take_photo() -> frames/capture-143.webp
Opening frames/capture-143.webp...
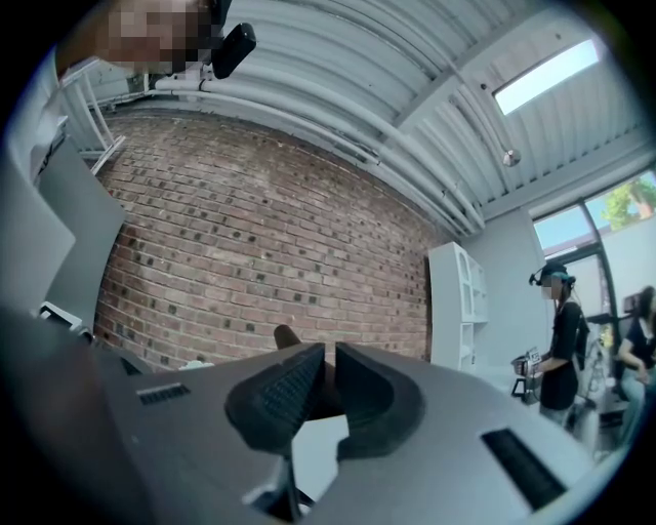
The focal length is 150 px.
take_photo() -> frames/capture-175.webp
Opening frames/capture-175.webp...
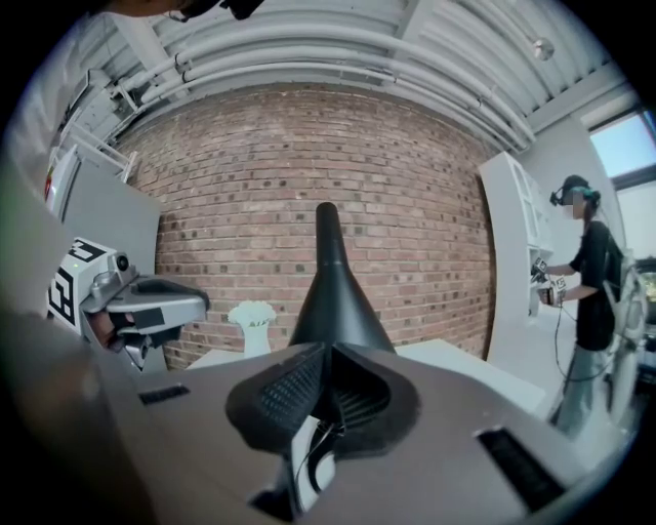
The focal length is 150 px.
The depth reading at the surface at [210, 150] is 66 cm.
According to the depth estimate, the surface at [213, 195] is 65 cm from the camera.
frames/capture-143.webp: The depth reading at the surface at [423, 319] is 116 cm.
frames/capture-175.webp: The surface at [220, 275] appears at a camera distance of 64 cm.
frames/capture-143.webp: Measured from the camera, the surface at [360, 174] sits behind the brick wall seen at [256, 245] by 52 cm.
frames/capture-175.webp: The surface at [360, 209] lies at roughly 73 cm from the camera.
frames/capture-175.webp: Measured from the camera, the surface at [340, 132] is 74 cm away.
